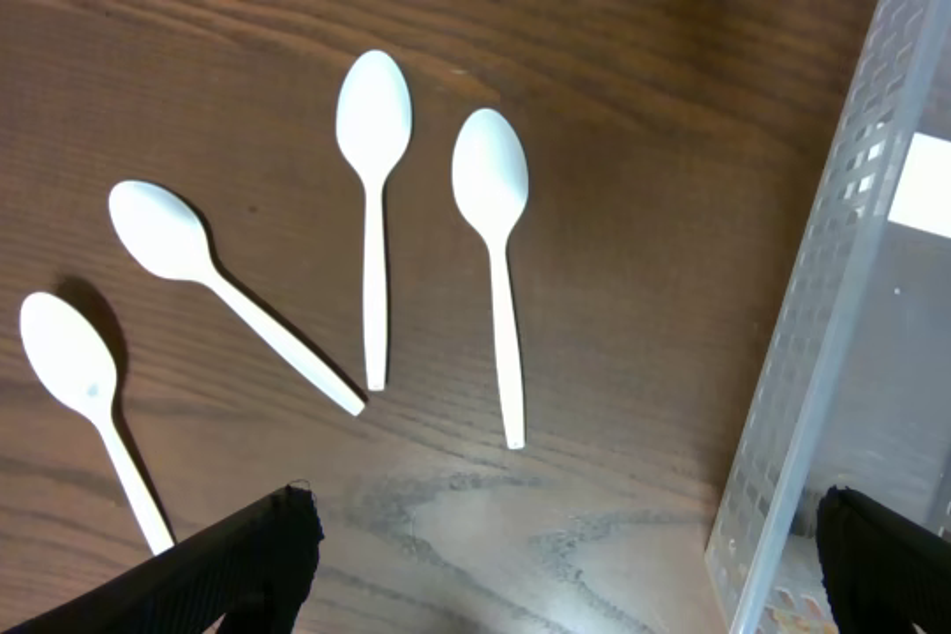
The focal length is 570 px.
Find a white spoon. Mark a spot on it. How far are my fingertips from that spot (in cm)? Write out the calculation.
Where the fingertips would meet: at (556, 520), depth ≈ 9.5 cm
White spoon: at (374, 103), depth ≈ 28.0 cm
Ahead = object depth - fingertip depth = 28.0 - 9.5 = 18.5 cm
Right of the fingertips ≈ -9.1 cm
Down from the fingertips ≈ -13.9 cm
Total distance = sqrt(ahead^2 + right^2 + down^2) = sqrt(18.5^2 + (-9.1)^2 + (-13.9)^2) = 24.9 cm
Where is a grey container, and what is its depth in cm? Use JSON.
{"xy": [934, 404], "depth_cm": 28.5}
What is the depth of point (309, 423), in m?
0.289
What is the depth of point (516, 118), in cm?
28.3
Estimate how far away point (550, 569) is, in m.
0.290
